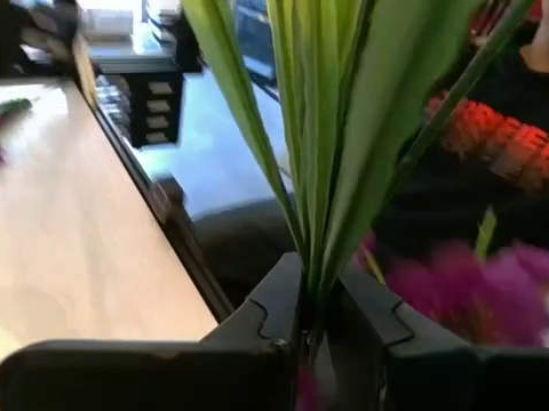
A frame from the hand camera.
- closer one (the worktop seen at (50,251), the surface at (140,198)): The worktop seen at (50,251)
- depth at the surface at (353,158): 77 millimetres
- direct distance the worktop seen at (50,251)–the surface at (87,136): 256 millimetres
